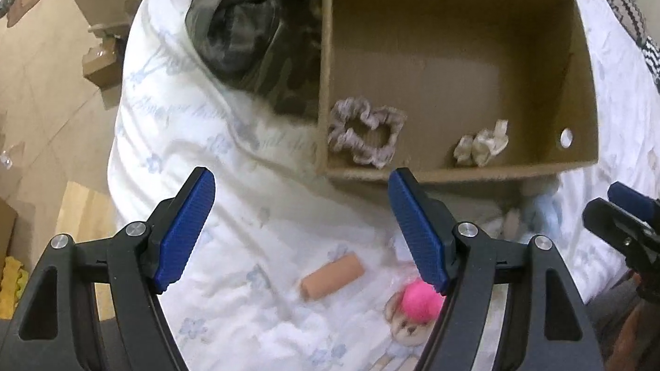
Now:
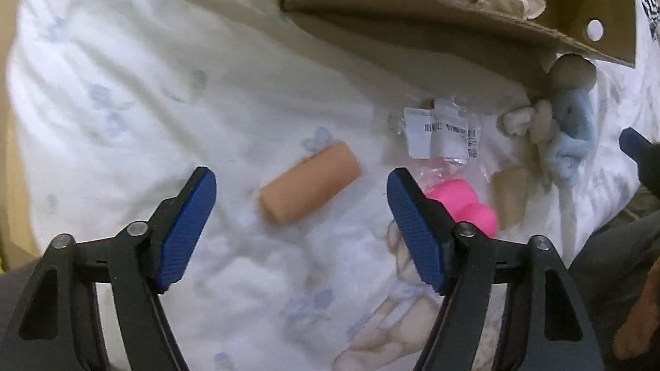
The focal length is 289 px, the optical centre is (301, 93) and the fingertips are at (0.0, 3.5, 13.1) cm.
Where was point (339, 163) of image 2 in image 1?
[351, 265]
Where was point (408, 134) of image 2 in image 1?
[396, 247]
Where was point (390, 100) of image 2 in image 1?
[387, 226]
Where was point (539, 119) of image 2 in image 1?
[507, 225]
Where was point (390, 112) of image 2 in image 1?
[386, 233]
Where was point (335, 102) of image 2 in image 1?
[349, 228]
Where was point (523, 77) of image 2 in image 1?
[494, 194]
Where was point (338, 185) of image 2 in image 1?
[350, 277]
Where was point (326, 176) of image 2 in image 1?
[343, 272]
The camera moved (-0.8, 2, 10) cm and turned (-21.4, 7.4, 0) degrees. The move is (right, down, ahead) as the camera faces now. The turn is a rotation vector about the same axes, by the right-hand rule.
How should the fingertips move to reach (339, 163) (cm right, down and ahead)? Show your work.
Same point in image 1: (351, 265)
Lens distortion: too large to triangulate
Depth ≈ 14.3 cm
Right of the camera ≈ 2.0 cm
Down from the camera ≈ 3.6 cm
From the fingertips = (right, down, depth) - fingertips = (2.0, 3.6, 14.3) - (0.0, 3.5, 13.1) = (2.0, 0.1, 1.2) cm
Between the fingers? maybe
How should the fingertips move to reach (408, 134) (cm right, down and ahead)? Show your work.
Same point in image 1: (396, 247)
Lens distortion: too large to triangulate
Depth ≈ 15.0 cm
Right of the camera ≈ 5.9 cm
Down from the camera ≈ 2.2 cm
From the fingertips = (right, down, depth) - fingertips = (5.9, 2.2, 15.0) - (0.0, 3.5, 13.1) = (5.9, -1.3, 1.9) cm
Between the fingers? no
